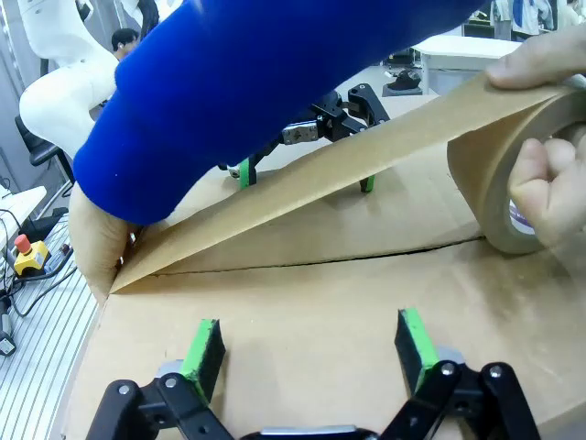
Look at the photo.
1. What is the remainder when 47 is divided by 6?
The remainder is 5
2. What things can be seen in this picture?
A cardboard box, a roll of brown tape held by a person's hands, a blue sleeve, black grippers with green tips, white robot arms, and a yellow control box with cables.
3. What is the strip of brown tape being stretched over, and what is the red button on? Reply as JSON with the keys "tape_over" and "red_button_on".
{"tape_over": "cardboard box", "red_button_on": "yellow control box"}
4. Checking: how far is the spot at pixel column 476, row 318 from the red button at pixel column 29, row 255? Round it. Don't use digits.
eighty-four centimetres
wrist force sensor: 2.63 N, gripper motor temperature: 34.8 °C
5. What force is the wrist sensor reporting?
The wrist sensor is reporting a force of 2.63 N.
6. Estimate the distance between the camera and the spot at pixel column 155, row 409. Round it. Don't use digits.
nine centimetres
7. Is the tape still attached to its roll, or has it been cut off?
Still attached to the roll
